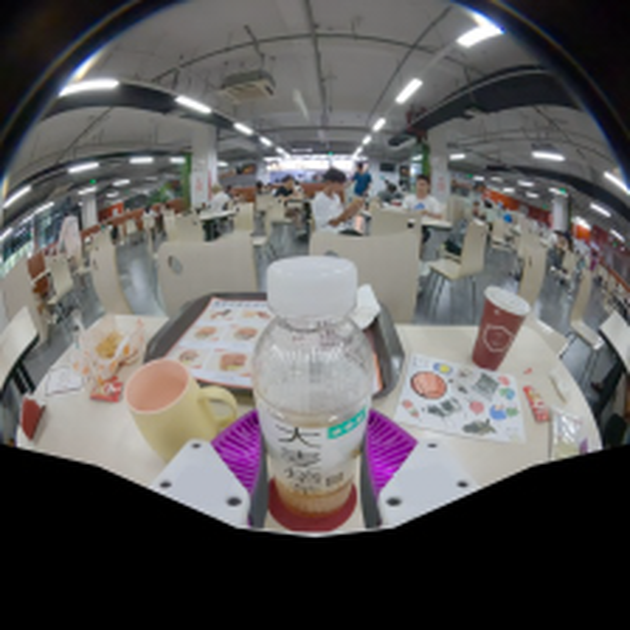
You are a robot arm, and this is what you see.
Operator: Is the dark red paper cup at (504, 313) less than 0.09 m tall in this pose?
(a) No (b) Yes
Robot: a
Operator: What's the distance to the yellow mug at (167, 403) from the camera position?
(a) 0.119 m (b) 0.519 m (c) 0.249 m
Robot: c
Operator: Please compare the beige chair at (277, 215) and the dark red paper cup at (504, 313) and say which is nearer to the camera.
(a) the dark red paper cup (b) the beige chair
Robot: a
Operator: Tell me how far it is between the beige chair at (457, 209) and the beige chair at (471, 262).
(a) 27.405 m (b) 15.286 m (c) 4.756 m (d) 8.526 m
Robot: c
